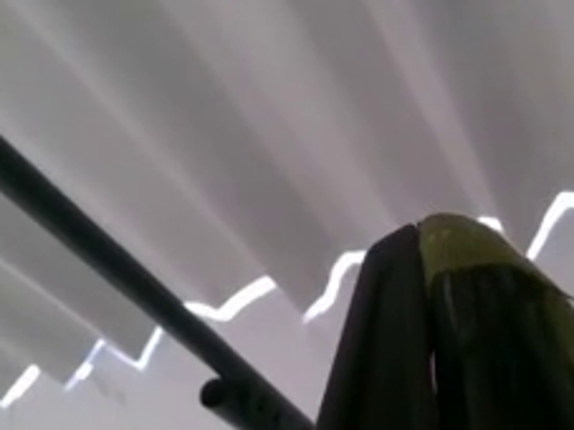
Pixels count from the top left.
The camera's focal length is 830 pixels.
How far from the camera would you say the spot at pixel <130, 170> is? 1.31 metres
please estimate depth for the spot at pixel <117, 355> 1.72 metres
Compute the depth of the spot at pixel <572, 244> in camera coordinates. 1.40 metres
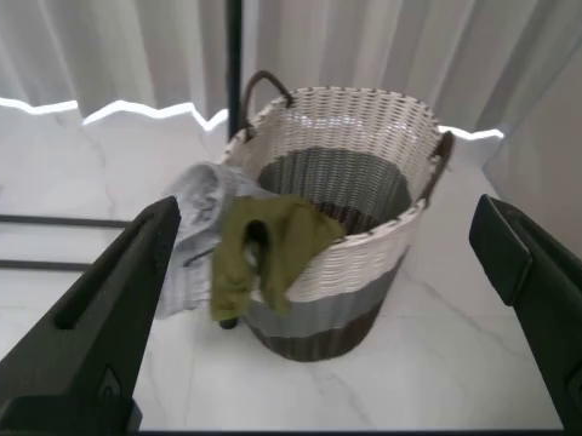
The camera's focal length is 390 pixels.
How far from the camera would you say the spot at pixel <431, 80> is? 1.34 metres
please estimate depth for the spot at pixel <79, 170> 1.19 metres
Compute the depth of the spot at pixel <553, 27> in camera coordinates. 1.22 metres
